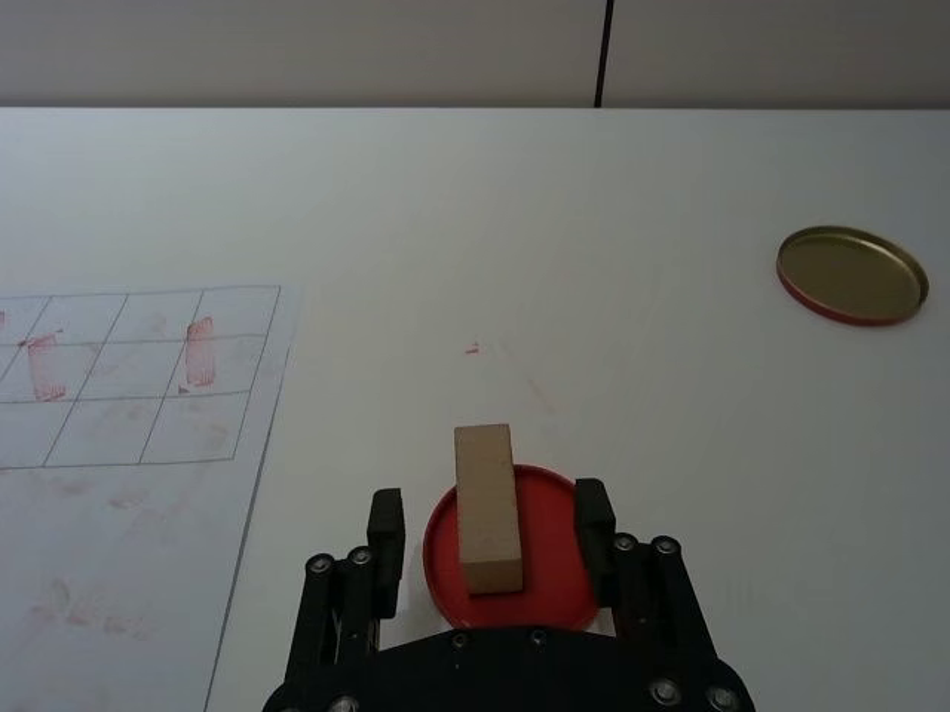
What distance separates the round gold lid from the camera? 28.8 centimetres
What distance separates the stamp from the camera? 17.6 centimetres
How much jaw opening does the stamp require? 1.8 centimetres
How long is the stamp, as best you can tell? 5.4 centimetres
